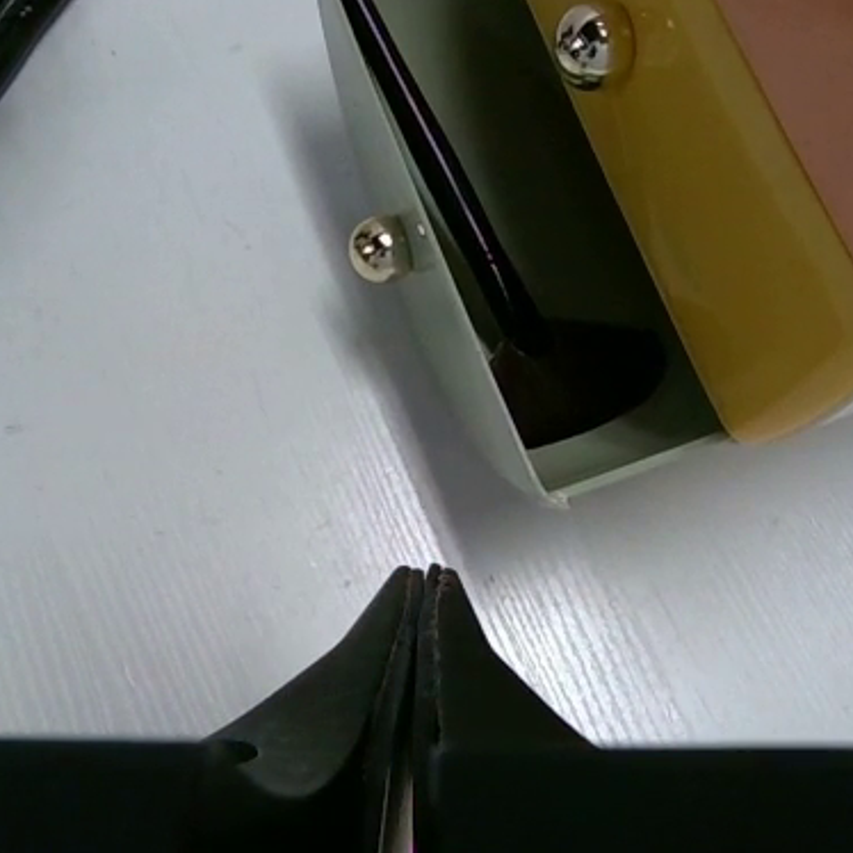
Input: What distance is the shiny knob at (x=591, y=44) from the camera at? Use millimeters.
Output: It's roughly 235 mm from the lens.
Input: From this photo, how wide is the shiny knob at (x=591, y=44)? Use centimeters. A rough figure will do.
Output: Something like 2 cm.
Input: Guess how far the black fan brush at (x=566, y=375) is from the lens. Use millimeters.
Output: 312 mm from the camera.
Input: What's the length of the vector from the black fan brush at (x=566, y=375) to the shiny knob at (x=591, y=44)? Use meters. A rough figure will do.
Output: I get 0.11 m.
